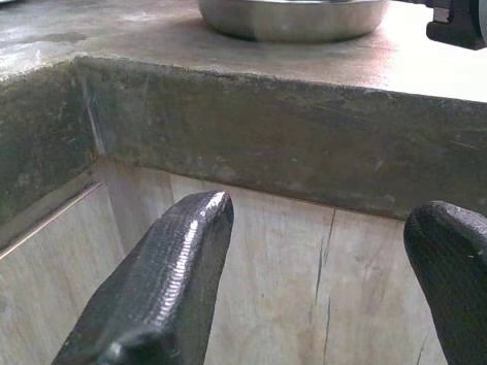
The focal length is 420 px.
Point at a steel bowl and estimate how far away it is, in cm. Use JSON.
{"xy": [281, 21], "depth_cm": 28.0}
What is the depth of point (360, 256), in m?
0.30
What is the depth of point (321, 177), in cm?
25.1
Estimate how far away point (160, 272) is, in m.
0.07
